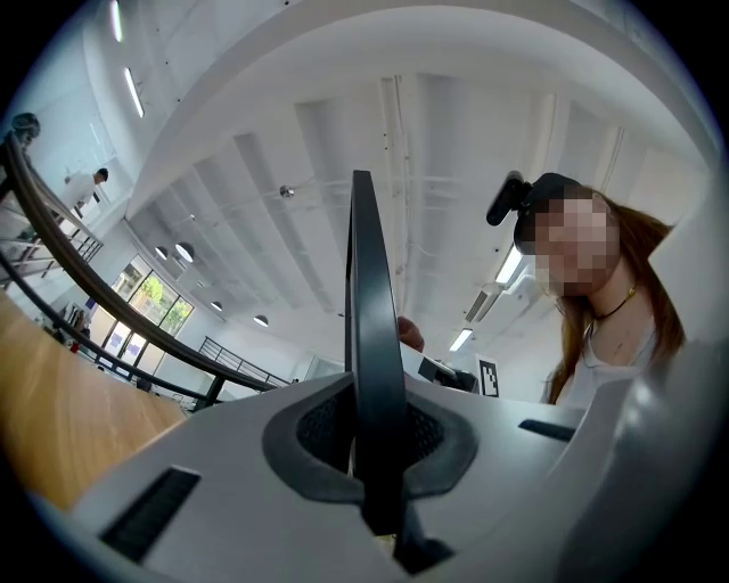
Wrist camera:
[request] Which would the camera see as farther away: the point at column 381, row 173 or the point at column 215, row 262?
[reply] the point at column 215, row 262
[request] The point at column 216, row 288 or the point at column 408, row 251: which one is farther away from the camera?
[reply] the point at column 216, row 288
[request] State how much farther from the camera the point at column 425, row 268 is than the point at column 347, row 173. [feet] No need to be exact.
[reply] 3 feet
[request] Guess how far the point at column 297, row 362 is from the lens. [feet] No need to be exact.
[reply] 21 feet
